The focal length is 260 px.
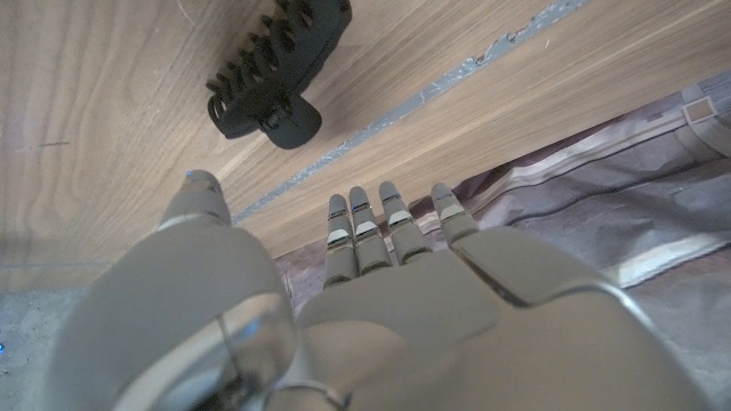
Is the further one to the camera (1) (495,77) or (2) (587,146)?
(2) (587,146)

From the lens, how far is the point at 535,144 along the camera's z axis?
377 mm

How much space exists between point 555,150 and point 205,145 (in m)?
0.480

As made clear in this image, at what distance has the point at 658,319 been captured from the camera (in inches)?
12.18

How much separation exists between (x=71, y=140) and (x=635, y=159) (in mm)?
605

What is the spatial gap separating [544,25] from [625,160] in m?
0.290

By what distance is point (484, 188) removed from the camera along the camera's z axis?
445mm

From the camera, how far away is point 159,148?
0.721 feet

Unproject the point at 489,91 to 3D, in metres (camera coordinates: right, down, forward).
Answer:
(0.122, -0.104, 0.241)

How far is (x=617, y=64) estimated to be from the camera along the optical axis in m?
0.244

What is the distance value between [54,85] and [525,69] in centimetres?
33.5

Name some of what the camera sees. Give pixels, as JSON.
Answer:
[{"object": "hair clip", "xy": [278, 70]}]

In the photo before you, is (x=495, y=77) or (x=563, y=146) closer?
(x=495, y=77)

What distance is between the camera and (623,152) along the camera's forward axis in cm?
35.2

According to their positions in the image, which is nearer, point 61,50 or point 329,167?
point 61,50

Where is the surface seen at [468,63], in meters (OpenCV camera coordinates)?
(0.086, -0.107, 0.201)

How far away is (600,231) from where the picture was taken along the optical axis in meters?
0.355

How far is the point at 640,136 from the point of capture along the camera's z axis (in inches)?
13.43
